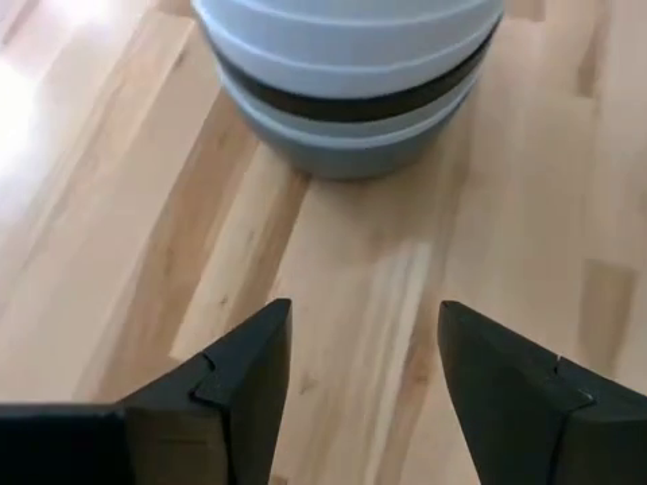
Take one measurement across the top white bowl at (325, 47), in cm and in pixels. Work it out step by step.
Physical span ~ 11.5 cm
Edge pixels: (217, 49), (475, 49)
Span in the image = 475 - 217 = 258 px
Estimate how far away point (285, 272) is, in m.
0.265
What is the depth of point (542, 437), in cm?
6.6
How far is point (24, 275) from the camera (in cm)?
26.5
